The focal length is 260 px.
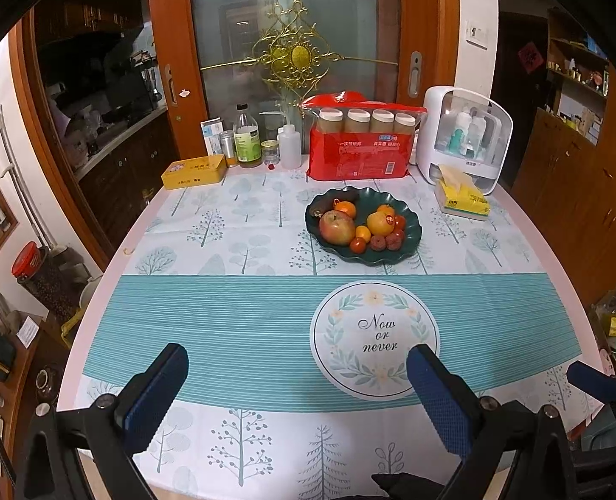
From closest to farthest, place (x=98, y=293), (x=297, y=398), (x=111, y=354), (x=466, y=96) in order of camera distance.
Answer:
(x=297, y=398), (x=111, y=354), (x=98, y=293), (x=466, y=96)

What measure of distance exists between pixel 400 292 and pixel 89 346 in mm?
577

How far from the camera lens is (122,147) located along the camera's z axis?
1.30m

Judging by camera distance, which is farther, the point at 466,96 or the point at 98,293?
the point at 466,96

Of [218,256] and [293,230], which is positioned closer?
[218,256]

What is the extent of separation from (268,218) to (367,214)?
22.0 centimetres

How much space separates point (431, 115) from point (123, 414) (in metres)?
0.78

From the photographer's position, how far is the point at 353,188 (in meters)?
0.62

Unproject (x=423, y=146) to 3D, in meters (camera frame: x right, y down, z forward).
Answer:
(0.336, -0.306, 0.668)

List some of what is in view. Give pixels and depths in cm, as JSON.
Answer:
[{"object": "sticker", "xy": [390, 220], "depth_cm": 48.4}, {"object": "yellow tissue pack", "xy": [461, 196], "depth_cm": 56.3}, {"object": "red-yellow apple", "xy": [337, 227], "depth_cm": 46.1}, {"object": "yellow tin", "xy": [194, 171], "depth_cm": 67.2}, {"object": "dark green scalloped plate", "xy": [413, 228], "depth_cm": 52.2}, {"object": "white storage box", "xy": [463, 138], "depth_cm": 63.3}]

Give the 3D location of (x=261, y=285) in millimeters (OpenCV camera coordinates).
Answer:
(-80, 61, 439)

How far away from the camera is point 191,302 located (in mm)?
411

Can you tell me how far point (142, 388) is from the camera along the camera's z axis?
0.07 m

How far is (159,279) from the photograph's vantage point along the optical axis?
446 mm

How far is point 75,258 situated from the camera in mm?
1055

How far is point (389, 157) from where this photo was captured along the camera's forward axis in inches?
25.67

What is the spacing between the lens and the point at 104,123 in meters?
1.23

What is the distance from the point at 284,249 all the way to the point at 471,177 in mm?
567
